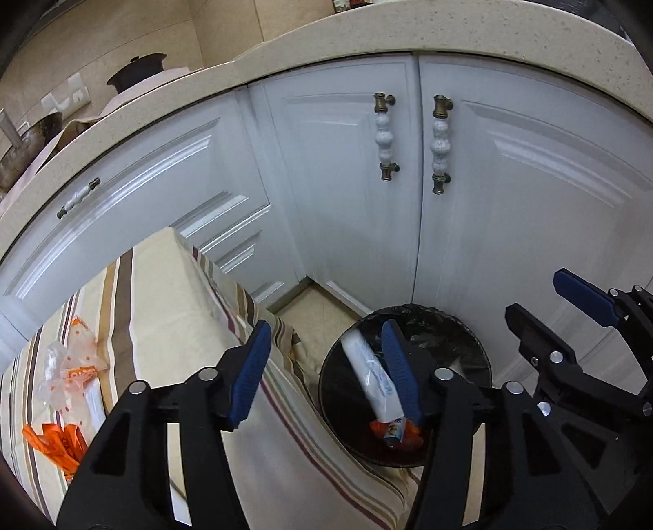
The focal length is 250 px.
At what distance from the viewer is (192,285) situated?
0.733ft

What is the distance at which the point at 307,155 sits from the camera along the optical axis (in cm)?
45.3

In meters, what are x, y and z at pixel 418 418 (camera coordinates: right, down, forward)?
(0.028, 0.048, 0.063)

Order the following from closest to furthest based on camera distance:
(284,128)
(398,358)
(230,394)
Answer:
(230,394), (398,358), (284,128)

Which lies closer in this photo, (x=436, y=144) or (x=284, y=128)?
(x=436, y=144)

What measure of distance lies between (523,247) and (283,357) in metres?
0.350

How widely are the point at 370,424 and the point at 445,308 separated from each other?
242 millimetres

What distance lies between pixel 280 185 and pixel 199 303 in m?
0.459

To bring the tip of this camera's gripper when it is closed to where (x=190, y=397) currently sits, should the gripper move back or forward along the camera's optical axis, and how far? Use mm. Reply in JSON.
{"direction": "back", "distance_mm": 68}

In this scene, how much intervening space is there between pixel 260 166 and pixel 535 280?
23.39 inches

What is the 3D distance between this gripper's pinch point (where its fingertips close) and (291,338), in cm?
55.8

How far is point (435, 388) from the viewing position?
71 mm

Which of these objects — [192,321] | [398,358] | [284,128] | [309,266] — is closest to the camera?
[398,358]

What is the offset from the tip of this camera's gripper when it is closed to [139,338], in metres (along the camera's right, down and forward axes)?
(-0.172, 0.034, 0.045)

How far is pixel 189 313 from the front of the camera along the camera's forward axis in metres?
0.192

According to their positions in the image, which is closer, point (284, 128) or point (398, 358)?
point (398, 358)

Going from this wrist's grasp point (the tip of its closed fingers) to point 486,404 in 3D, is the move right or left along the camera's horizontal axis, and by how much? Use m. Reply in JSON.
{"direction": "right", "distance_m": 0.053}

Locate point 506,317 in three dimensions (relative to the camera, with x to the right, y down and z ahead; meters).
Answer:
(0.100, 0.030, 0.113)

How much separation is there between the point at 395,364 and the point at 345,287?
60.3 cm

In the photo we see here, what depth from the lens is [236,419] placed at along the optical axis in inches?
2.50

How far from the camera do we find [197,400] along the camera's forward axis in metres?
0.062

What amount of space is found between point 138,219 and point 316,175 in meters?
0.383

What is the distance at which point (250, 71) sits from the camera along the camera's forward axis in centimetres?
36.2

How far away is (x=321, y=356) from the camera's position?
0.746 metres

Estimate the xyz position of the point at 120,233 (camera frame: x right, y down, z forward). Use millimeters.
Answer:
(-427, -62, 386)

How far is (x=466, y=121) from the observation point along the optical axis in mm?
207

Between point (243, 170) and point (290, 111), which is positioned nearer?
point (290, 111)
